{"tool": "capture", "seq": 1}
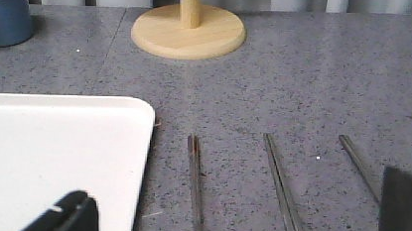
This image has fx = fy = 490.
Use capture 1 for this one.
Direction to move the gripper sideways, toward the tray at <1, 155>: left.
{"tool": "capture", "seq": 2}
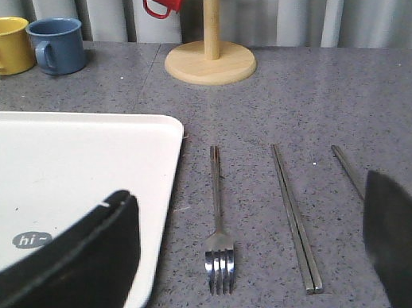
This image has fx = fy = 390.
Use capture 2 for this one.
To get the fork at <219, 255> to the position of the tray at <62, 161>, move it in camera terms 0.177 metres left, 0.067 metres up and 0.095 metres forward.
